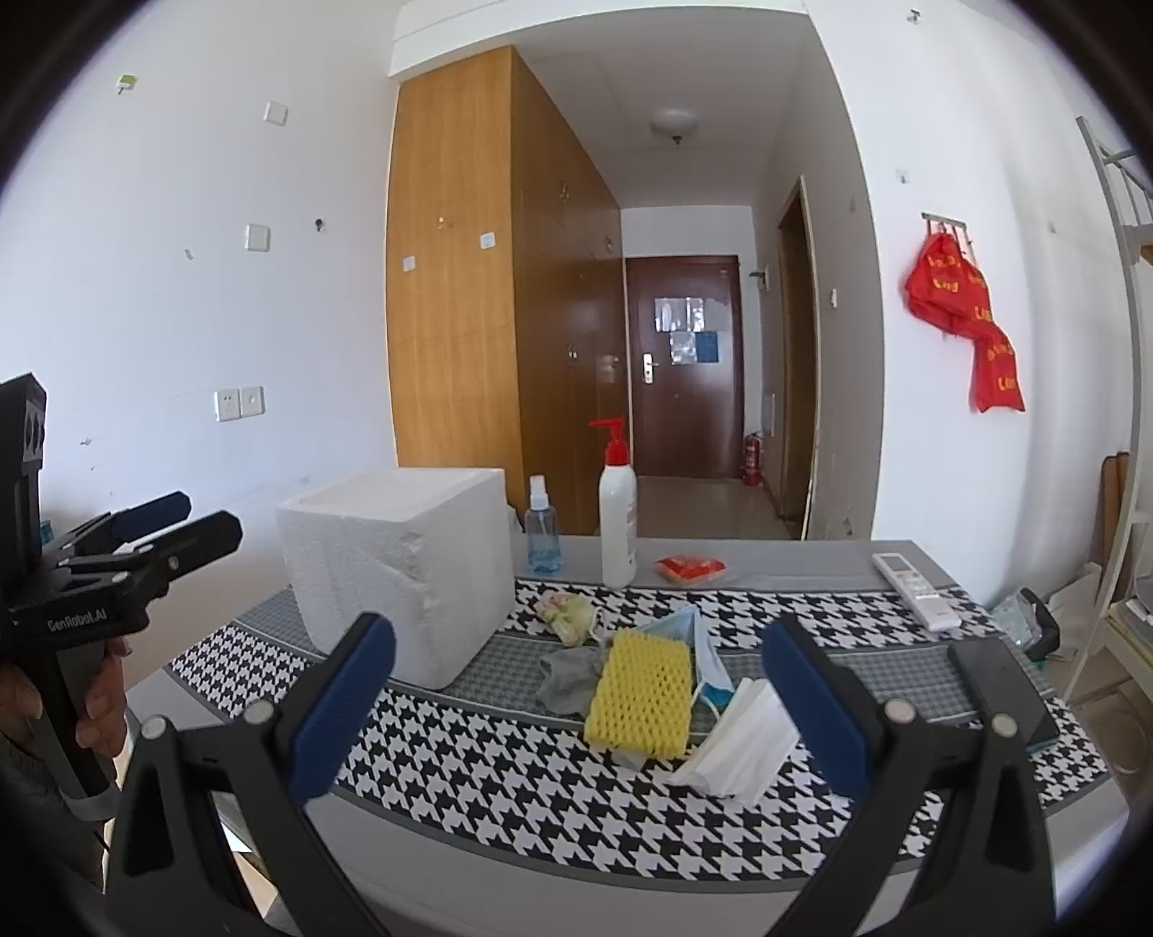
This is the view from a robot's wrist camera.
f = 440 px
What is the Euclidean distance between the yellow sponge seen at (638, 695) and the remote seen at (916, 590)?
about 0.365 m
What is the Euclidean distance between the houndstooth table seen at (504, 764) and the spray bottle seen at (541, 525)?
about 0.328 m
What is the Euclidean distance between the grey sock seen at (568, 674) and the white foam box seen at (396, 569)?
about 0.165 m
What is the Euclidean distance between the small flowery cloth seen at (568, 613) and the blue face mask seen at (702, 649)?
about 0.137 m
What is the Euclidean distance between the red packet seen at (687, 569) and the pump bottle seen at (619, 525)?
about 0.101 m
